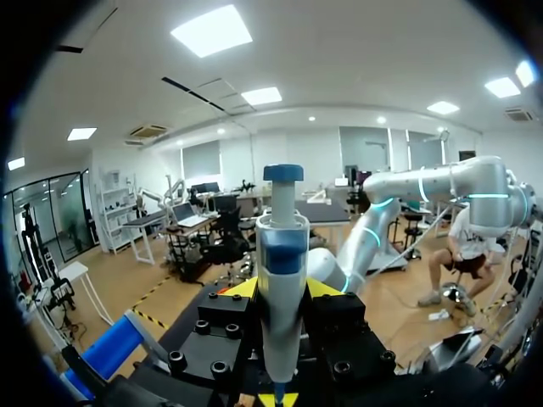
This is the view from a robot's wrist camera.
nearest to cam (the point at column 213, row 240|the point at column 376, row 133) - The point at column 213, row 240.
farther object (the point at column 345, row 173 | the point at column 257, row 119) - The point at column 345, row 173.
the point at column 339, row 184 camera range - 480 cm.
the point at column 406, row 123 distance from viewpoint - 358 cm.
